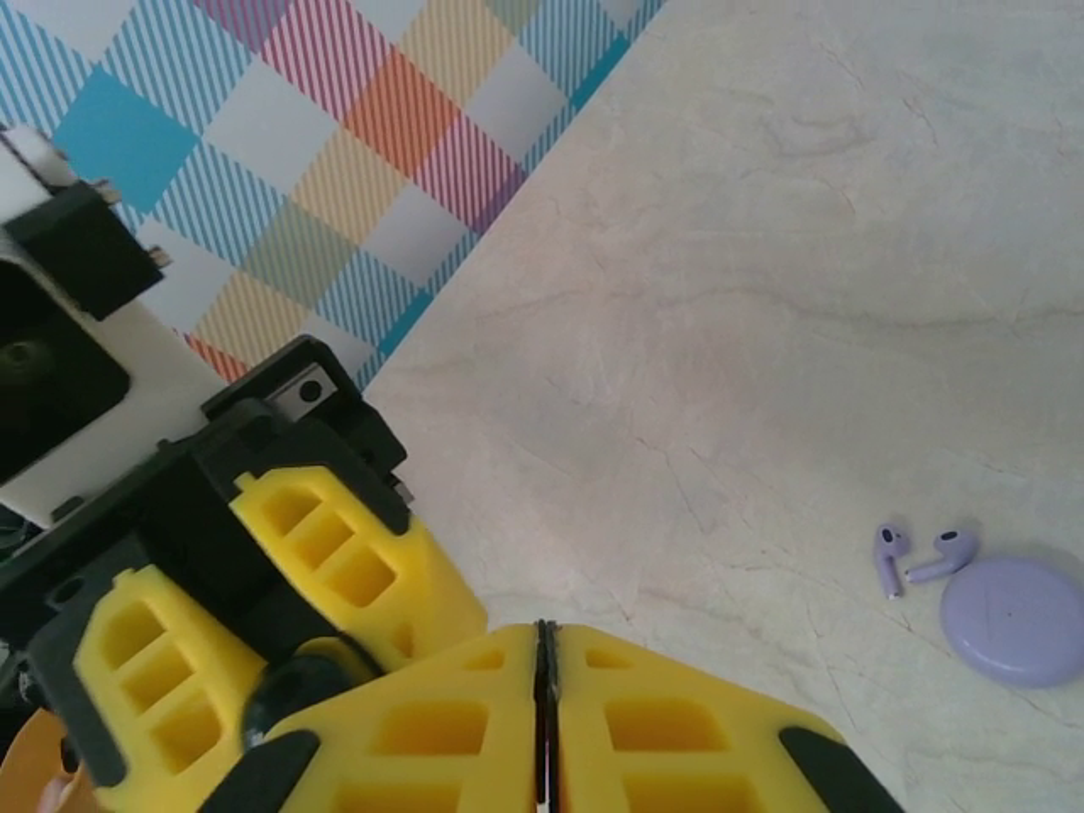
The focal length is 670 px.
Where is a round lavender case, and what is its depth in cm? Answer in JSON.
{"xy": [1010, 608], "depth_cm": 25.2}
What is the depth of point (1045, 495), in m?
0.275
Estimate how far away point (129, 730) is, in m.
0.112
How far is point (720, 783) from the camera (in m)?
0.056
